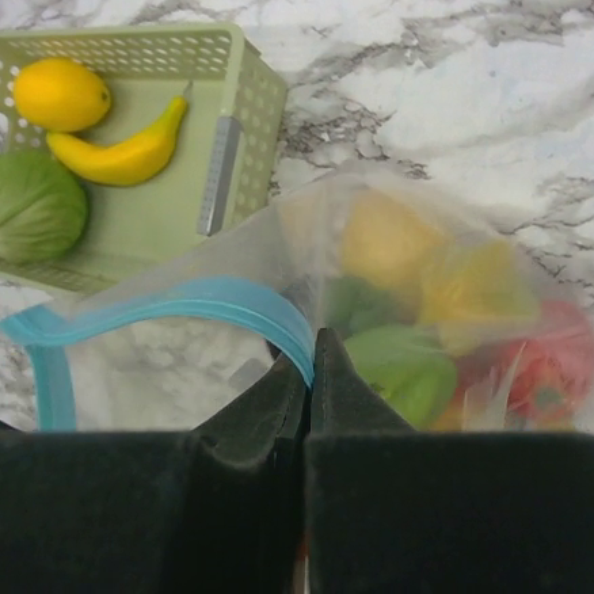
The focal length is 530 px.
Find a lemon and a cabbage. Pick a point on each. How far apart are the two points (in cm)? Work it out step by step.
Lemon: at (63, 98), depth ~ 46.4 cm
Cabbage: at (25, 208), depth ~ 44.6 cm
Gap in the image plane ~ 10.1 cm
Depth gap = 46.4 - 44.6 = 1.8 cm
Distance = sqrt(gap in the image plane**2 + depth gap**2) = sqrt(10.1**2 + 1.8**2) = 10.3 cm
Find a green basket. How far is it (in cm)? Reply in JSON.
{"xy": [214, 183], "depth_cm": 35.6}
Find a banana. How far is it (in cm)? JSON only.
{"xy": [126, 163], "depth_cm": 45.4}
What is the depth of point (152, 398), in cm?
46.7
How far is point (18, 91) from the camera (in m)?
0.47
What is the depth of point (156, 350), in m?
0.47
